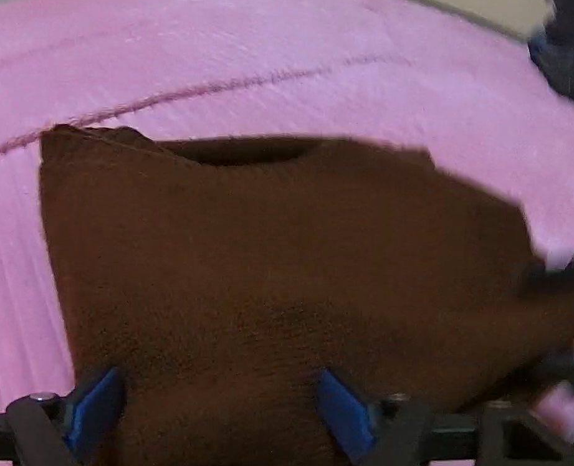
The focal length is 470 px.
**Is the spot at (392, 441) at a shallower depth than the spot at (17, 385)?**
yep

**Is the spot at (4, 219) at a shallower depth than the spot at (5, 140)?**
yep

**Depth of the spot at (15, 428) from the viewer? Reply in plain English.**
It's 74 mm away.

**distance from camera to the spot at (550, 460)? Reply in plain English.**
It's 71 mm away.

**Estimate depth: the spot at (423, 417). Reply in plain English.**
90 mm from the camera.

